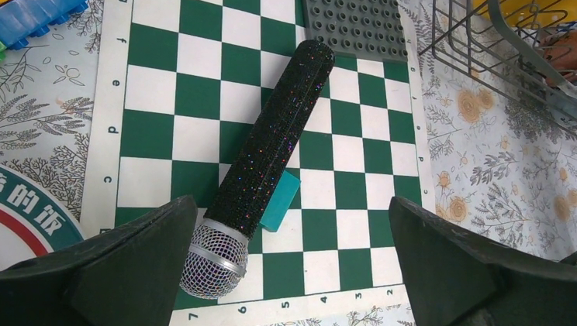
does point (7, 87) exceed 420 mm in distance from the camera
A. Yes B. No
B.
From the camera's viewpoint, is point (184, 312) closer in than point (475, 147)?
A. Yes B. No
A.
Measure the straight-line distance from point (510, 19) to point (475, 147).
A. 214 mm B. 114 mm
A.
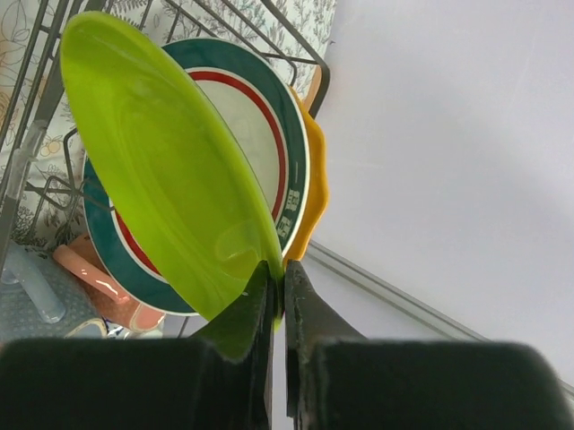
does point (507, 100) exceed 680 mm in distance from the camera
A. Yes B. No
B.
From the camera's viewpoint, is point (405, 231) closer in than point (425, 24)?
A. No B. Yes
A.
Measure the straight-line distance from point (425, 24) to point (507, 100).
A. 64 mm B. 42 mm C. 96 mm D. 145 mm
D.
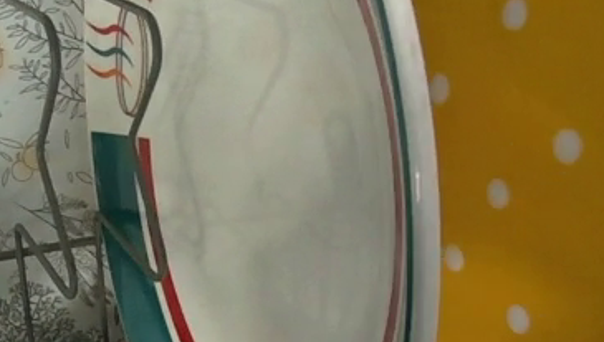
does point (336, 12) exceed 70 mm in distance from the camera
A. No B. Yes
B.
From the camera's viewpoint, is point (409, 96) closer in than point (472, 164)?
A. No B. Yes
B.
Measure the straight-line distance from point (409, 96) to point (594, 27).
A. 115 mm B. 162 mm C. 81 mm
C.
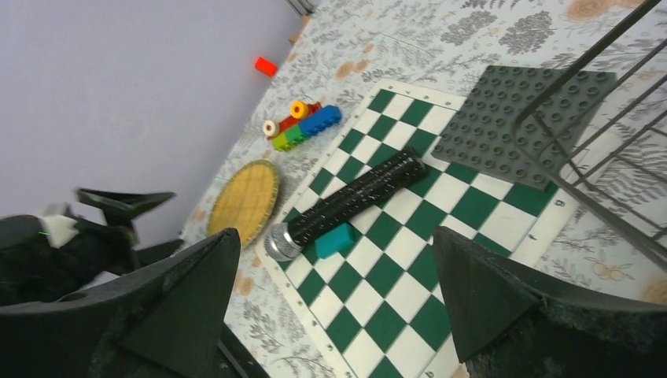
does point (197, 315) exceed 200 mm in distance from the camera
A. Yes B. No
B.
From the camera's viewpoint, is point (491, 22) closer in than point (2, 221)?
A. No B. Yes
A.
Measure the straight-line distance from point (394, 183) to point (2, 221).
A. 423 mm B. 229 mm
A.
